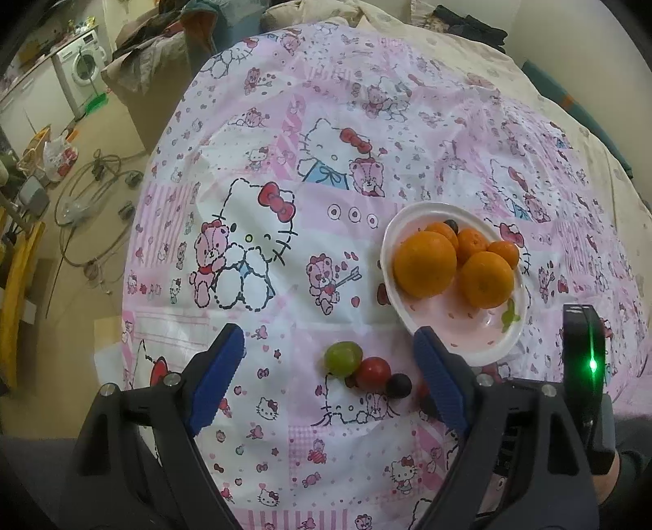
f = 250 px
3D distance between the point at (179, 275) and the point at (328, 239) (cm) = 14.9
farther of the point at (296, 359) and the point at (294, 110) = point at (294, 110)
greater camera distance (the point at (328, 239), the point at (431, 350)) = point at (328, 239)
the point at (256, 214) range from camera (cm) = 23.1
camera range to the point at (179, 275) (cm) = 20.8
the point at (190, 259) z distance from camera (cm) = 21.0
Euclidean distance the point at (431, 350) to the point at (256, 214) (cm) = 19.6
